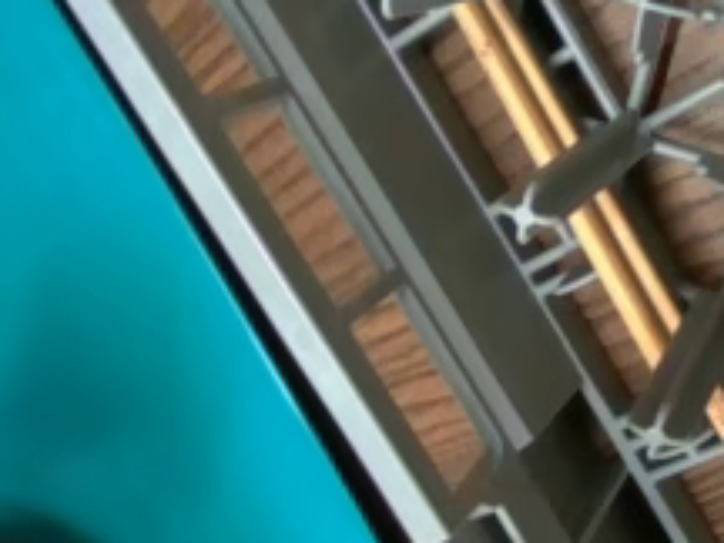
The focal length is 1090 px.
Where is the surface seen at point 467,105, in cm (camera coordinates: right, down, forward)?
(3.1, -4.7, 31.0)

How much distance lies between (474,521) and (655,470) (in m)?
0.073

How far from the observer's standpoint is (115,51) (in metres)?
0.236

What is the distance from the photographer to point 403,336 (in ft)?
1.144

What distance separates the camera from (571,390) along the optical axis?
0.298 meters

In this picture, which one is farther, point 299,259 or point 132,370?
point 132,370

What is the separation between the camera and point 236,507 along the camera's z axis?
1.326 ft

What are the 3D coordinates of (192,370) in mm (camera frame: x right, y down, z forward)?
(-55, 34, 392)

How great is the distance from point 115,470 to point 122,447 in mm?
12

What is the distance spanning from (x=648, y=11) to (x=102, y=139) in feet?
0.628

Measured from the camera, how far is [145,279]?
38.9cm

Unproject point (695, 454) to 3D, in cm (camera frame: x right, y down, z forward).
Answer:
(9.4, 5.2, 29.5)

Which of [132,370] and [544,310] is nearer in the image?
[544,310]

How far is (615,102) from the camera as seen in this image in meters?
0.274

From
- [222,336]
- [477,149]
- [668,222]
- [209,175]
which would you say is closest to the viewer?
[209,175]

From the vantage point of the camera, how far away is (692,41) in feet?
0.874

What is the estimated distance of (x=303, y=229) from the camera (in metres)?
0.352

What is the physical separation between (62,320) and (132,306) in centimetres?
3.2

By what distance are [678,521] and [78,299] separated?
221mm

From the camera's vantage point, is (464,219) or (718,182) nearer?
(718,182)

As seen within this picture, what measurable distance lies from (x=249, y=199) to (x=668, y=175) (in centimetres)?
11.2

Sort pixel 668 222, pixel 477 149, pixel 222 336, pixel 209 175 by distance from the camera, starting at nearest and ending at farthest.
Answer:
1. pixel 209 175
2. pixel 668 222
3. pixel 477 149
4. pixel 222 336

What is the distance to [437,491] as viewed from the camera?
24.2 cm
